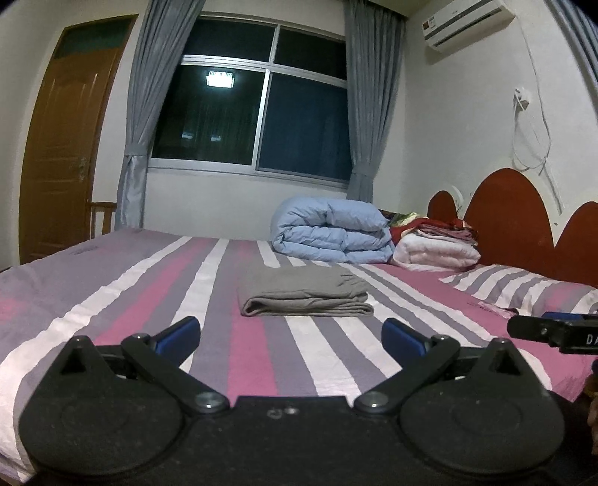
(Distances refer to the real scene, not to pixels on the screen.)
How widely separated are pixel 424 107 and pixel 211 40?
183.3cm

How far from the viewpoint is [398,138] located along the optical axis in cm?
217.2

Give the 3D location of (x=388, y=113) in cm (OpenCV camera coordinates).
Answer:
(80.8, -117.5, 204.5)

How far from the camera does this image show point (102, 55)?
4.736 feet

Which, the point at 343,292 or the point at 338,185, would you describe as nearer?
the point at 343,292

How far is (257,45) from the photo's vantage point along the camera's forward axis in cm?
183.1

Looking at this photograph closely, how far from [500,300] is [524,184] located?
2.260 ft

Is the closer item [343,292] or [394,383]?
[394,383]

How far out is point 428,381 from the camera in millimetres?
68

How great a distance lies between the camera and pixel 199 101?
1.841 meters

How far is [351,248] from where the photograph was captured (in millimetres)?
1214

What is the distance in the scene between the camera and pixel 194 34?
1685 mm

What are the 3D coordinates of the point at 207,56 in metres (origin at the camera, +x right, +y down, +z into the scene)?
(-0.687, -1.579, 1.757)

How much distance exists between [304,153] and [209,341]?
1.950 metres

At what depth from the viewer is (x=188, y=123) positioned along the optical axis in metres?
1.857

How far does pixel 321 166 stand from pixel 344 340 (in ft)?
6.206

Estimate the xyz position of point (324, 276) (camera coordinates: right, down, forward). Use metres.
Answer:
(0.074, 0.055, 0.661)

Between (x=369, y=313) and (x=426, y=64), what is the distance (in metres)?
2.288

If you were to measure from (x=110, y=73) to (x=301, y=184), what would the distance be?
6.095 ft

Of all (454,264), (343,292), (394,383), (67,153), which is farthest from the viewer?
(67,153)

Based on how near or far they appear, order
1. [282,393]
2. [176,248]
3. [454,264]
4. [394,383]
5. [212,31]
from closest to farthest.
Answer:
1. [394,383]
2. [282,393]
3. [176,248]
4. [454,264]
5. [212,31]

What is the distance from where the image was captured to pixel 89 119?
154.0 cm
